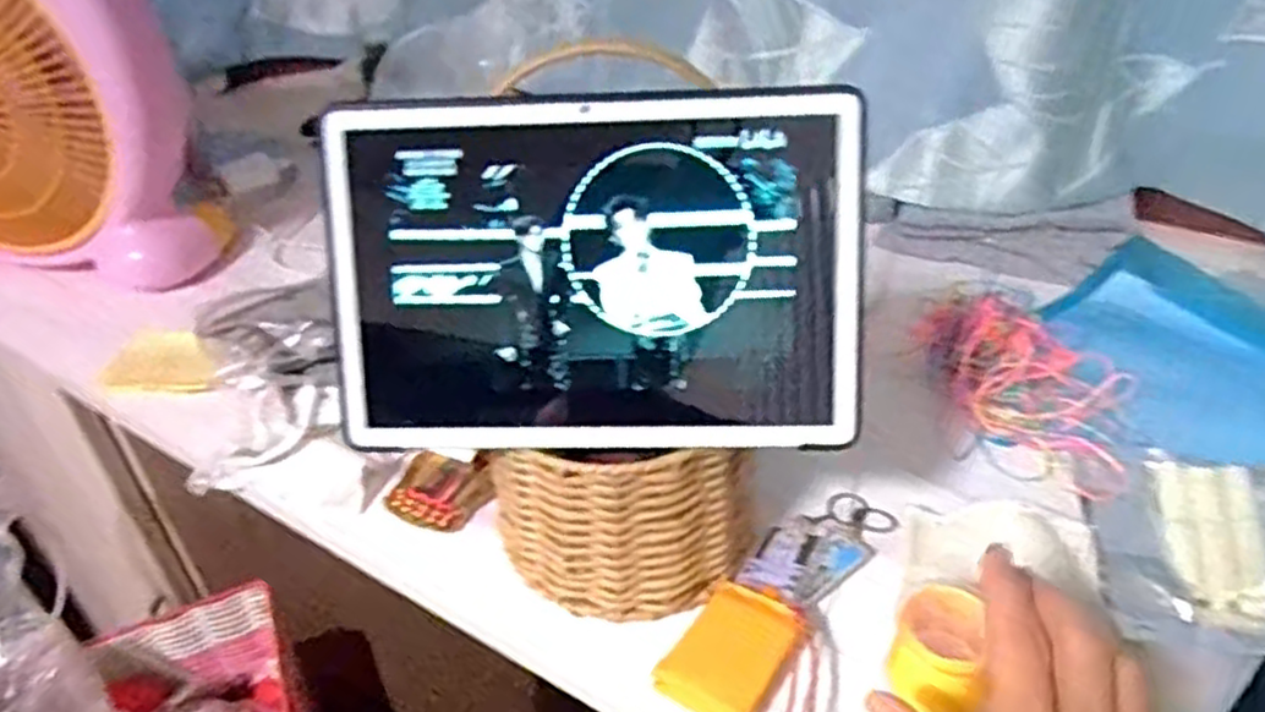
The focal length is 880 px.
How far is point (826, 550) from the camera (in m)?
0.48
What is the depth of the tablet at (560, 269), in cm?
39.4
